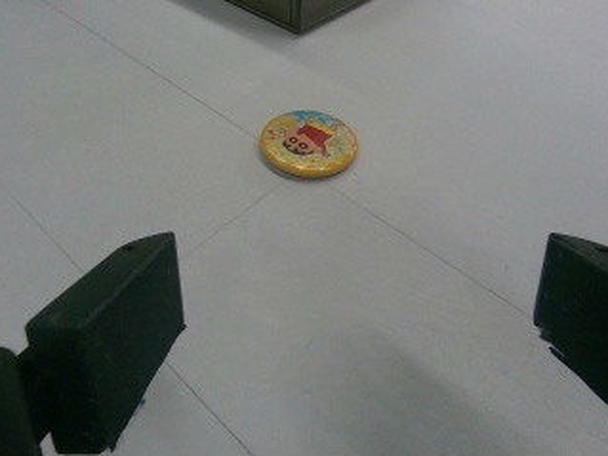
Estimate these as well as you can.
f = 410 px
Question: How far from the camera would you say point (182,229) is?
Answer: Around 16.1 centimetres

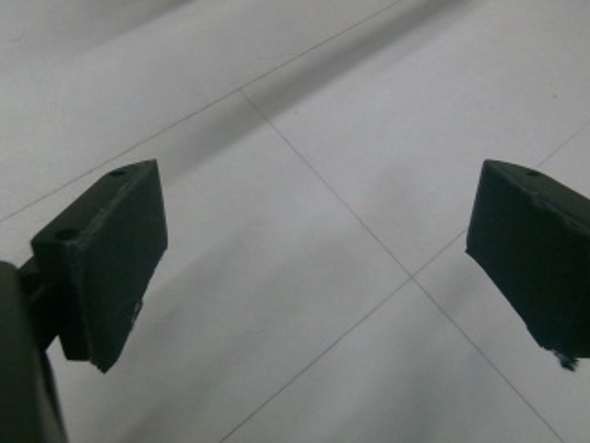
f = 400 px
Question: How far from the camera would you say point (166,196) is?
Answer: Around 12.8 centimetres

